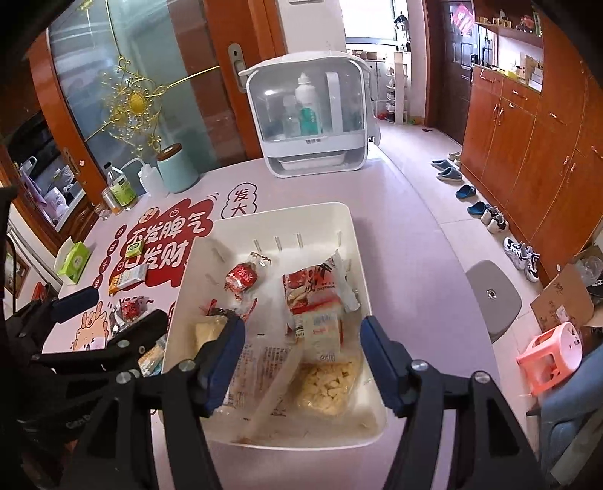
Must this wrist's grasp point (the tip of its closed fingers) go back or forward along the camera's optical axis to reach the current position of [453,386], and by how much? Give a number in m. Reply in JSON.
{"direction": "back", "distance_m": 0.065}

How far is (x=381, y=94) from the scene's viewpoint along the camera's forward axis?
227.9 centimetres

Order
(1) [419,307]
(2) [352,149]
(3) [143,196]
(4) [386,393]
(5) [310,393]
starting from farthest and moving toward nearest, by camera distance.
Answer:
(3) [143,196]
(2) [352,149]
(1) [419,307]
(5) [310,393]
(4) [386,393]

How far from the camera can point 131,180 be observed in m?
0.631

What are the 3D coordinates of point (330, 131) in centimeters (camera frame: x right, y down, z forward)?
(6.1, -27.4, 43.7)

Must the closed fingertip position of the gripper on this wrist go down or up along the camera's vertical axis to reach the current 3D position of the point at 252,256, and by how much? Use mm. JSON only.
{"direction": "up", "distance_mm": 41}

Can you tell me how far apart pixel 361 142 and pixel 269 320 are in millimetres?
409

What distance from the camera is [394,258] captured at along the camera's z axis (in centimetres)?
35.3

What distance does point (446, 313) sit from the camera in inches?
11.02

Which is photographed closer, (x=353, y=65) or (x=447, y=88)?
(x=353, y=65)

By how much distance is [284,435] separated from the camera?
0.691ft

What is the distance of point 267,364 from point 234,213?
349 millimetres

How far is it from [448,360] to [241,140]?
73.6 cm

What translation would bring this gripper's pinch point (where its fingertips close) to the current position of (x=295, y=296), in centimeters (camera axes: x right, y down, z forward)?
(-1.0, 1.3, 17.6)

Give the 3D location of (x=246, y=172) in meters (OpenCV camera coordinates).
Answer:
(-0.155, -0.241, 0.597)

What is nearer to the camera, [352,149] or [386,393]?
[386,393]

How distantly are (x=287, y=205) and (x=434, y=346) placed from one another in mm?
380

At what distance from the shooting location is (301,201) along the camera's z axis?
476 mm

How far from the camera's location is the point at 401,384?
0.070 m

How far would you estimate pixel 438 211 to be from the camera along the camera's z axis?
1367mm

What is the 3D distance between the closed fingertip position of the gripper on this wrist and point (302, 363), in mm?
144

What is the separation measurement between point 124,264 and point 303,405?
53.0cm

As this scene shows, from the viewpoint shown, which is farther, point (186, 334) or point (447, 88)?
point (447, 88)

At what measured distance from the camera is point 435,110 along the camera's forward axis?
2.115m

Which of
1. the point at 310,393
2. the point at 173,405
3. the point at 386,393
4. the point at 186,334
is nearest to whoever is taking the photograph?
the point at 173,405

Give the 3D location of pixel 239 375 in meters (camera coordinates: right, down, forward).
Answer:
(-0.072, 0.133, 0.234)

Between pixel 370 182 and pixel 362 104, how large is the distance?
0.583 feet
